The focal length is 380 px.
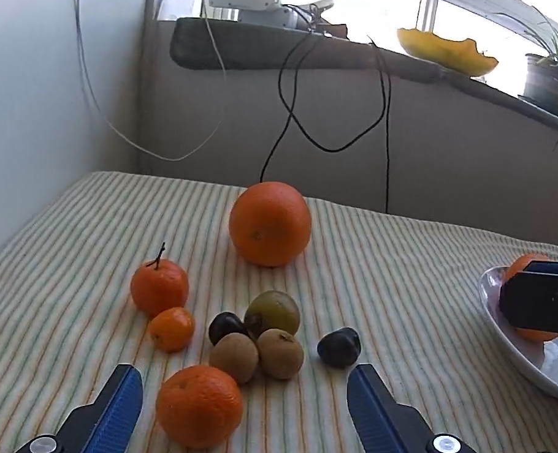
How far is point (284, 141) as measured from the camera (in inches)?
22.66

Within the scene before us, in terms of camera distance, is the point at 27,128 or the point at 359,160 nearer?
the point at 27,128

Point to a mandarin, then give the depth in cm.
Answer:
[199,406], 14.2 cm

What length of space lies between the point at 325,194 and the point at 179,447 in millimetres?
512

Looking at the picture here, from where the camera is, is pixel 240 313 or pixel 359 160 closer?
pixel 240 313

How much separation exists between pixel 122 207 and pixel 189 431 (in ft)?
0.828

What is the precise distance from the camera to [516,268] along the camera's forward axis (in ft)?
0.845

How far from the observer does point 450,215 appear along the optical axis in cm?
64.0

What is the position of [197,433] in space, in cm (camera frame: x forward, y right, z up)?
(14.0, -3.4, -8.7)

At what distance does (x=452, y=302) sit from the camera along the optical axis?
0.964 feet

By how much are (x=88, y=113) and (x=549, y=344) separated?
528 millimetres

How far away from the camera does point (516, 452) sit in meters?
0.161

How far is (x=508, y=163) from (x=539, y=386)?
1.692ft

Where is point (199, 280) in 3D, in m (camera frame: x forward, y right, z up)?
(0.265, -0.057, -0.039)

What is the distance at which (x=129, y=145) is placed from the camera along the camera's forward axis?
542 mm

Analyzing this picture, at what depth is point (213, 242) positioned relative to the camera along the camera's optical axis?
311mm

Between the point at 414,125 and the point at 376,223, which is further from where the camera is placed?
the point at 414,125

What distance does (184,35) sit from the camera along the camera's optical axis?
1.663ft
